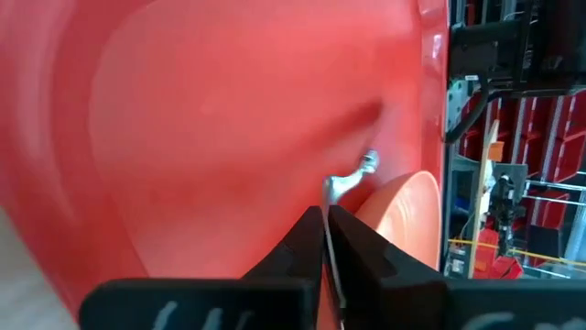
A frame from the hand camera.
### Estimate how far from the lens the surface at 553,229 is.
(a) 182 cm (b) 353 cm (c) 1325 cm (d) 684 cm
b

### camera to the surface at 558,212 distance pls
(a) 355 cm (b) 178 cm
a

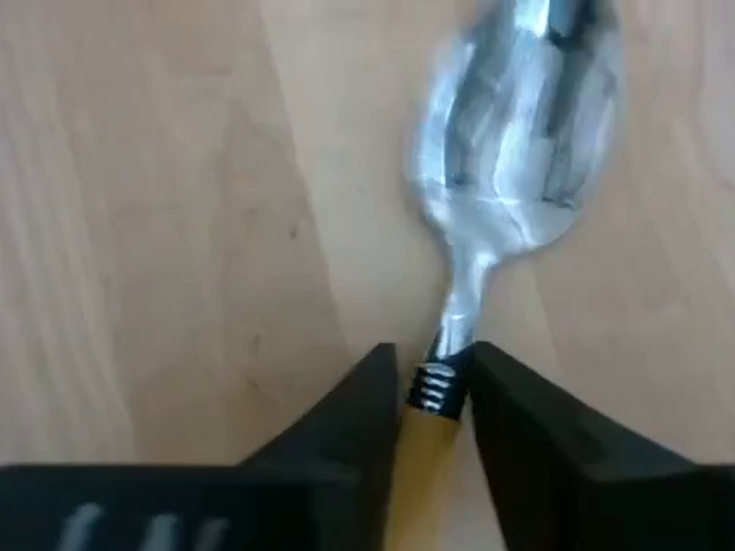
### Estimate how far from the lens the surface at 529,276 is.
(a) 19 cm (b) 6 cm (c) 3 cm (d) 11 cm
d

### camera to the surface at 276,264 distance pls
(a) 20 cm (b) 10 cm
b

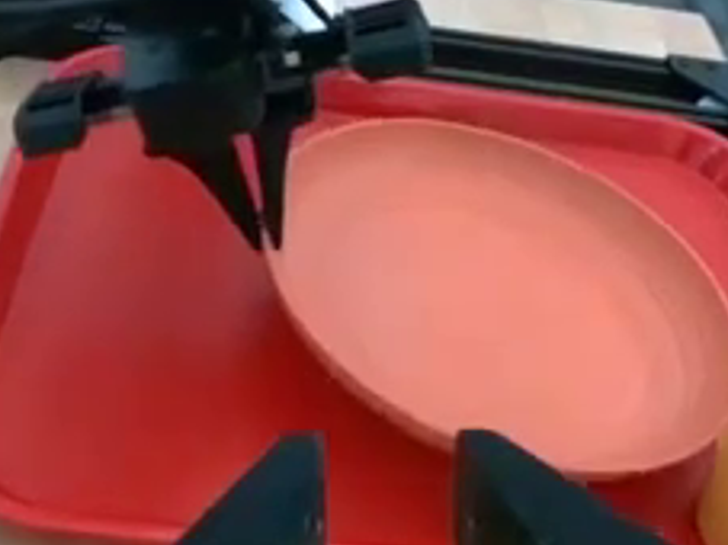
### Estimate how far from the lens the surface at 123,296 is.
(a) 26 cm (b) 51 cm (c) 6 cm (d) 13 cm
b

### camera to the plate located at 517,290 distance pls
(a) 122 cm (b) 56 cm (c) 585 cm (d) 267 cm
b

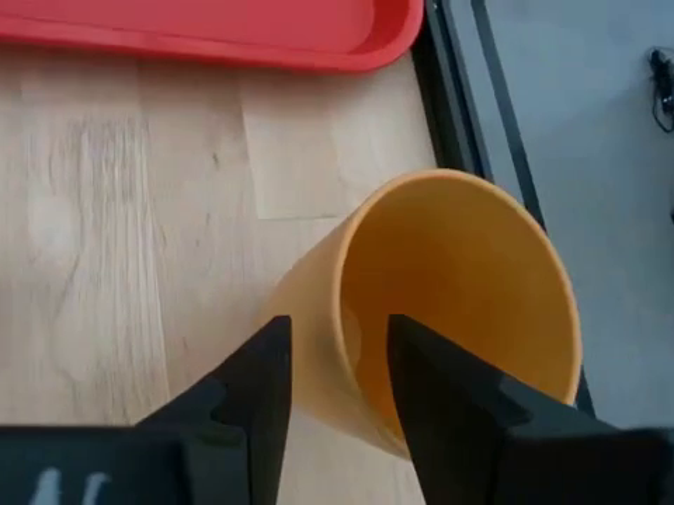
### Estimate how far from the lens the cup located at 461,323 is.
(a) 11 cm (b) 15 cm
b

### camera to the surface at 318,103 distance pls
(a) 23 cm (b) 35 cm
a

